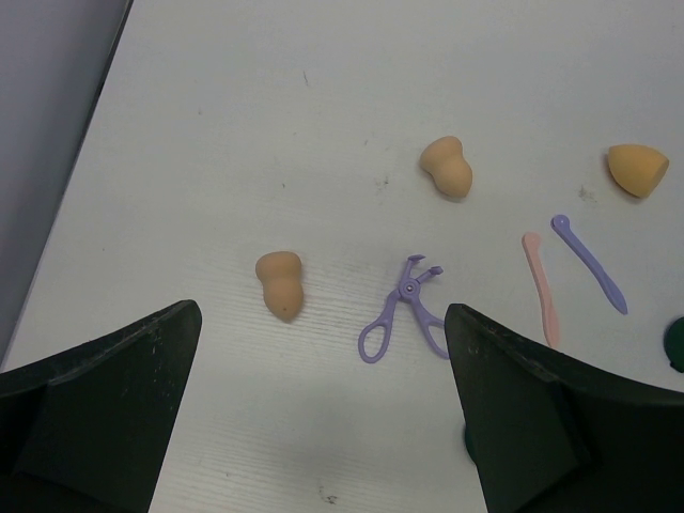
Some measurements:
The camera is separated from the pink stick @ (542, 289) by 15 inches.
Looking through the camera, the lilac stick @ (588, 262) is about 15 inches away.
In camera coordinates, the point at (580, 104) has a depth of 16 inches.
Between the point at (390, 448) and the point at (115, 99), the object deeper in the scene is the point at (115, 99).
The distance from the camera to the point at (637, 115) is 16 inches.
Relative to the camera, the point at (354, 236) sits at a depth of 15 inches.
